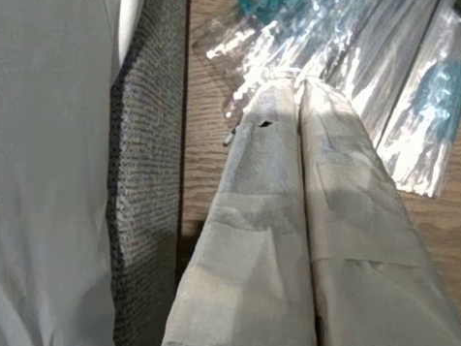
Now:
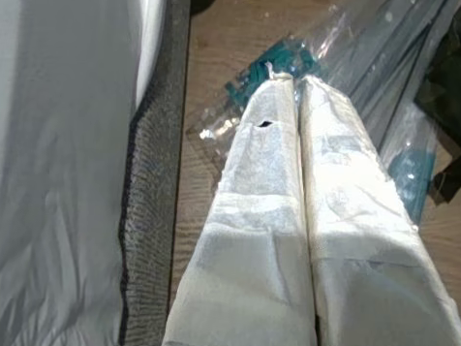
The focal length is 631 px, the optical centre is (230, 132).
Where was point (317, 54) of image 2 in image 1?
out of view
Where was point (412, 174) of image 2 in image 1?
[446, 90]
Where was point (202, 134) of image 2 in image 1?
[210, 52]
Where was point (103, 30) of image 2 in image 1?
[53, 1]
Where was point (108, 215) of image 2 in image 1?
[85, 227]
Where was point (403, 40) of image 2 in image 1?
out of view
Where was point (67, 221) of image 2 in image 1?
[15, 284]
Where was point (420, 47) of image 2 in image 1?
out of view
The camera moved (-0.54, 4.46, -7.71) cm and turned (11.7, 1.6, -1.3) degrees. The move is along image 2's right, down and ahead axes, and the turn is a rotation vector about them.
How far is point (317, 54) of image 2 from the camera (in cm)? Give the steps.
Same point in image 1: out of view, so can't triangulate
Depth ≈ 71.8 cm
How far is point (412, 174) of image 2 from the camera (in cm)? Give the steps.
Same point in image 1: (446, 90)
Lens distortion: small
Corrected for the turn = (446, 90) rotated by (-11.7, -1.6, 1.3) degrees = (428, 224)
Shift in y = 224 - 174 = 50 px
Pixels from centre = 224 - 132 = 92 px
Depth = (focal length · move down - pixels from centre · move ahead) / shift = (631 · 4.46 - 92 · (-7.71)) / 50 = (2814.26 - (-709.32)) / 50 = 3523.58 / 50 = 70.5 cm
